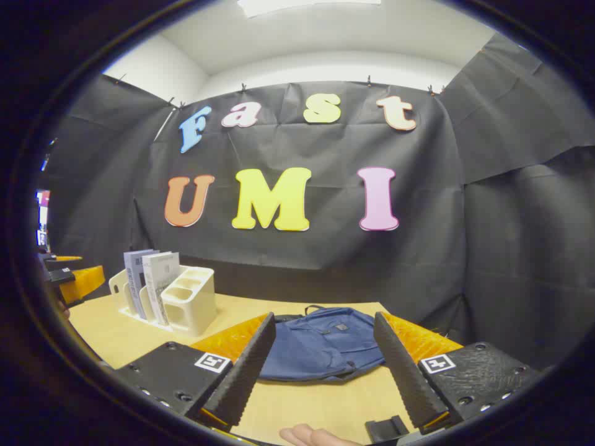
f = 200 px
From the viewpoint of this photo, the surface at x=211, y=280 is 58.9 cm away.
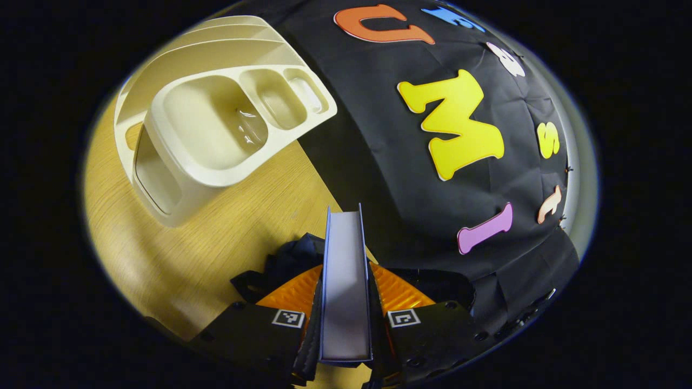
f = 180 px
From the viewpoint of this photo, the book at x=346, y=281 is 11.5 cm away.
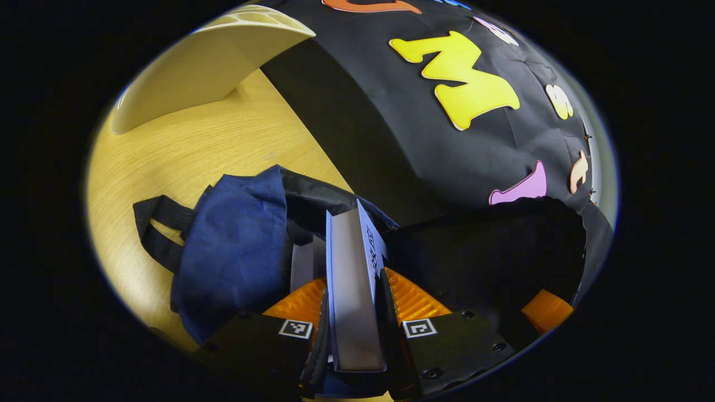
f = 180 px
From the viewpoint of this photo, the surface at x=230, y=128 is 18.5 cm away.
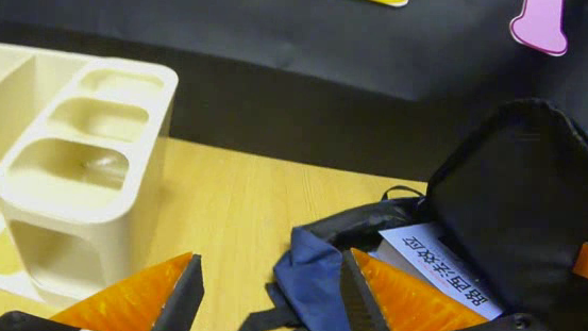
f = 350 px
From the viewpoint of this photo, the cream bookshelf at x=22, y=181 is 17.2 cm away.
